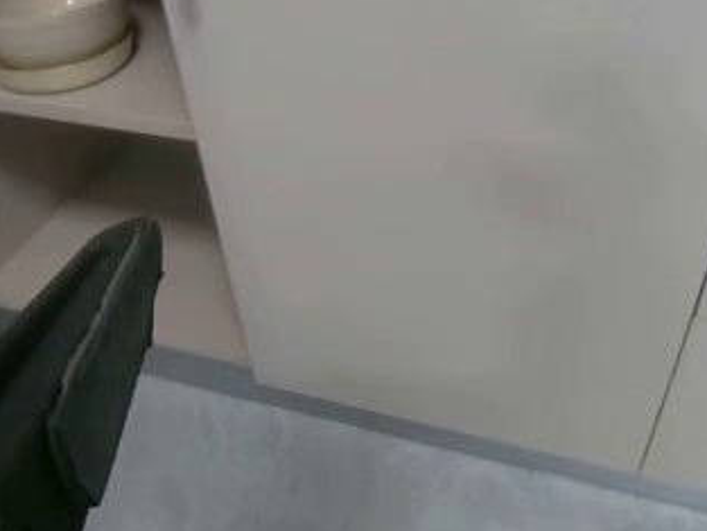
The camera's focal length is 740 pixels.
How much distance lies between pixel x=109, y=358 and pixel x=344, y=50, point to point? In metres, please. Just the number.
0.435
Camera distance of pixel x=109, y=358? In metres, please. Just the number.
0.099
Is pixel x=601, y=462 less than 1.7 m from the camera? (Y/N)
Y
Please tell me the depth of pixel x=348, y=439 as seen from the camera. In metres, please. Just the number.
0.879
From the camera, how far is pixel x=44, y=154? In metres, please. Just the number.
0.984
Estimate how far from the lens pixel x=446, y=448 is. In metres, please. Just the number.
0.855
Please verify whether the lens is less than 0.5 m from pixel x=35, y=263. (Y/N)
N
